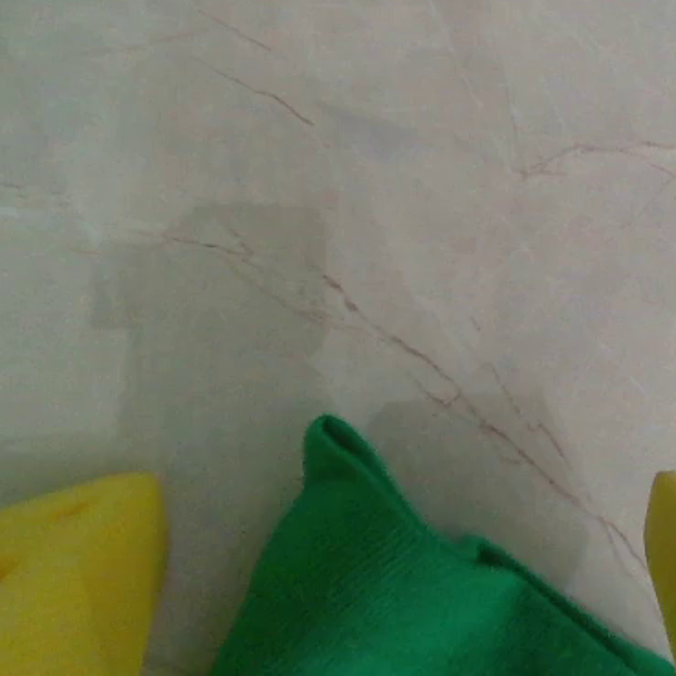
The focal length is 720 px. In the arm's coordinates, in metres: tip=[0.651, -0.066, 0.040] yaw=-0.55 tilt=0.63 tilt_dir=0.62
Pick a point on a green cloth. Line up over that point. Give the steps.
Green cloth: pixel (359, 592)
Going straight down, the gripper lands at: (393, 499)
Error right in the image ≈ -0.005 m
Error up in the image ≈ -0.011 m
Image right, in the arm's axes = (cos(yaw), sin(yaw)) = (cos(-0.55), sin(-0.55)) = (0.853, -0.523)
Image up, in the arm's axes = (-sin(yaw), cos(yaw)) = (0.523, 0.853)
Move = error right × image right + error up × image up = -0.005 × (0.853, -0.523) + (-0.011) × (0.523, 0.853) = (-0.010, -0.007) m
Goal = tip + move = (0.651, -0.066) + (-0.010, -0.007) = (0.641, -0.073) m
Distance to move = √((-0.010)² + (-0.007)²) = 0.012 m
Lined up before moving (within 0.02 m)? 0.012 < 0.02, so yes
